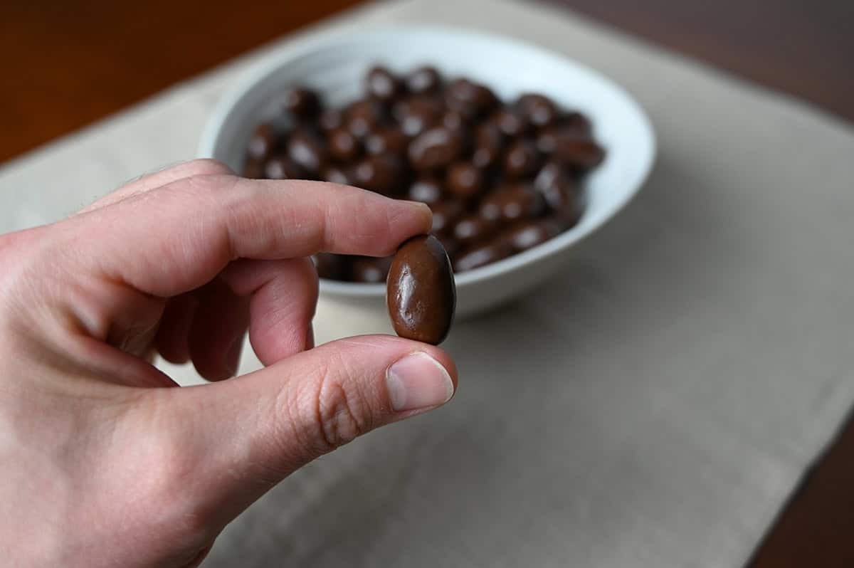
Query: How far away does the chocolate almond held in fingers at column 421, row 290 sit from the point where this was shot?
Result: 11 inches
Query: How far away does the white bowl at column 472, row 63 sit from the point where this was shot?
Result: 17 inches
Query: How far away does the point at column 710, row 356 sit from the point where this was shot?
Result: 14 inches
